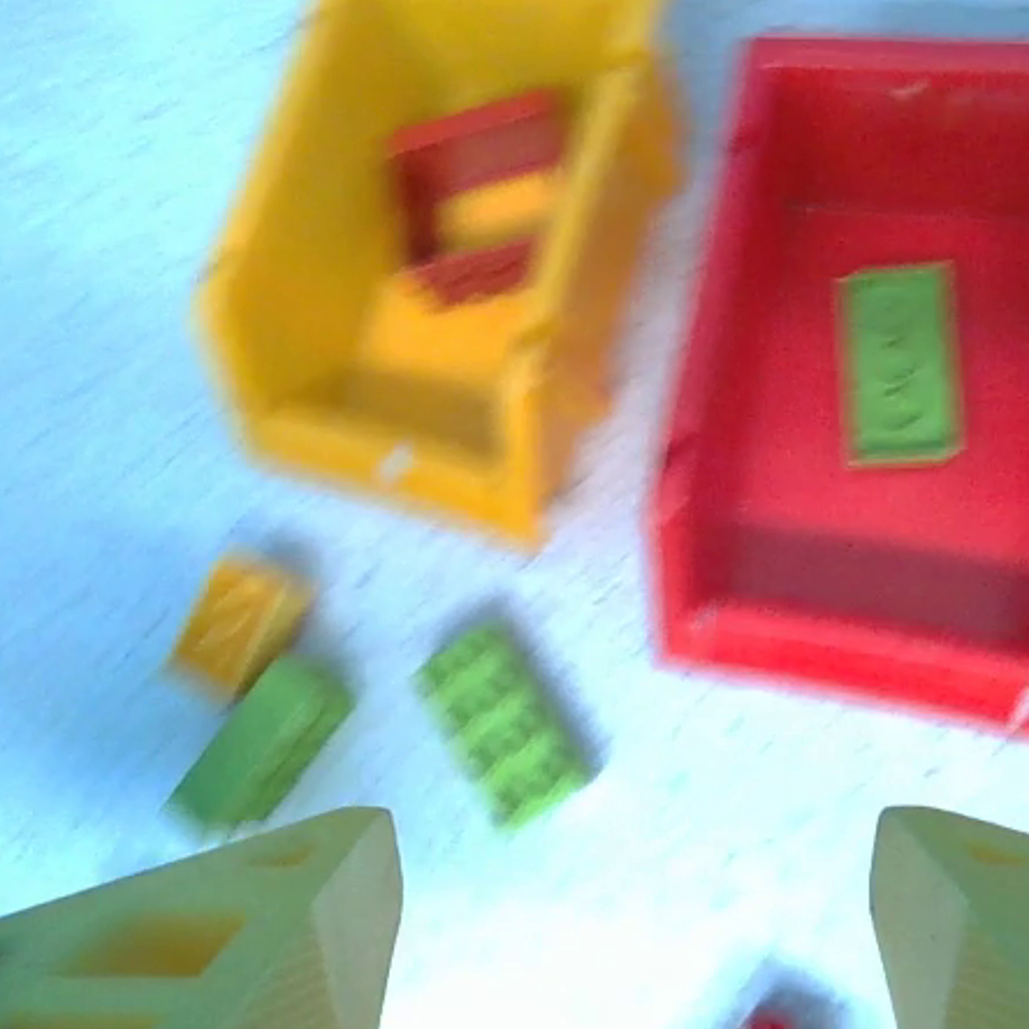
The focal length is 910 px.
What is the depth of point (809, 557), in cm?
30.0
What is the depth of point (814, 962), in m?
0.279
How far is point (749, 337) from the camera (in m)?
0.287
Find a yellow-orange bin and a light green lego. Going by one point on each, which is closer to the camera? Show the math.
Yellow-orange bin: at (371, 388), depth ≈ 35.2 cm
Light green lego: at (480, 689), depth ≈ 30.2 cm
Compare the depths: 30.2 < 35.2
Closer: light green lego
